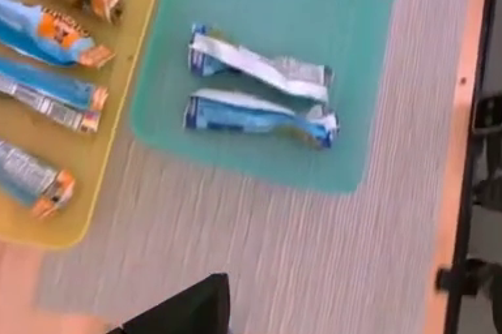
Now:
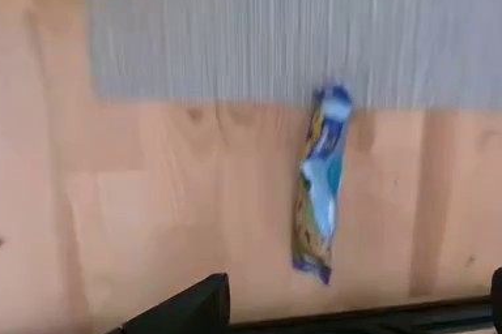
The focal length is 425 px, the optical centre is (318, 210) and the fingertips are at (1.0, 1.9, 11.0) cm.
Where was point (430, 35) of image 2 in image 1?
[296, 288]
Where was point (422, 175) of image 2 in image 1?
out of view
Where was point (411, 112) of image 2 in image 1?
out of view
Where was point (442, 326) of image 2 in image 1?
out of view
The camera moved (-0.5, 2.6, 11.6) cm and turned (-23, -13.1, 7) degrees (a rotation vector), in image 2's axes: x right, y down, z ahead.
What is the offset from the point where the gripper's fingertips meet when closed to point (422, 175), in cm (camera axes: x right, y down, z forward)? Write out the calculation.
Same point in image 1: out of view, so can't triangulate
Estimated depth ≈ 31.6 cm
Right of the camera = (x - centre x) · depth / focal length = (422 - 318) · 31.6 / 425 = 7.7 cm
Down from the camera = (y - centre y) · depth / focal length = (175 - 210) · 31.6 / 425 = -2.6 cm
From the fingertips = (right, down, depth) - fingertips = (7.7, -2.6, 31.6) - (1.0, 1.9, 11.0) = (6.7, -4.5, 20.6) cm
Would the fingertips close on that exact spot? no
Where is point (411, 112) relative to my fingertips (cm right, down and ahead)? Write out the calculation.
Same point in image 1: out of view, so can't triangulate
Estimated depth ≈ 30.1 cm
Right of the camera = (x - centre x) · depth / focal length = (411 - 318) · 30.1 / 425 = 6.6 cm
Down from the camera = (y - centre y) · depth / focal length = (112 - 210) · 30.1 / 425 = -6.9 cm
From the fingertips = (right, down, depth) - fingertips = (6.6, -6.9, 30.1) - (1.0, 1.9, 11.0) = (5.6, -8.8, 19.1) cm
Would the fingertips close on that exact spot? no
